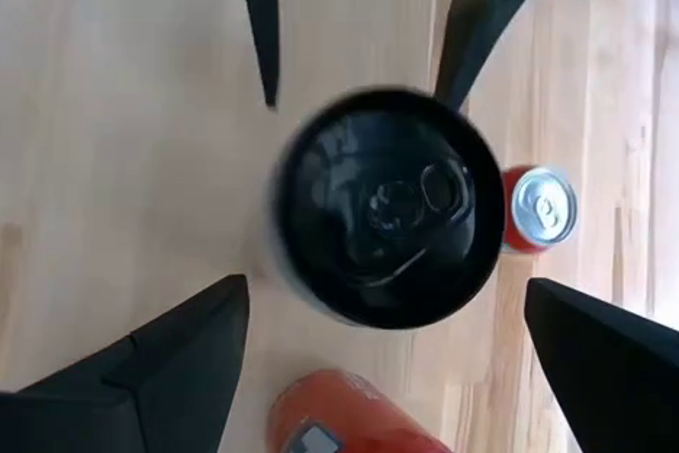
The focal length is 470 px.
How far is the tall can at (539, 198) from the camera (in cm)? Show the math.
Physical size ≈ 6.0 cm
Endpoints: (539, 166), (539, 251)
Size in the image = 251 - 166 = 85 px
Distance from the camera = focal length · physical size / size in the image = 470 · 6.0 / 85 = 33.2 cm
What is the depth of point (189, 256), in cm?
23.8
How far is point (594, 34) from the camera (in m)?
0.51
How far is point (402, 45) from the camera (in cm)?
27.9
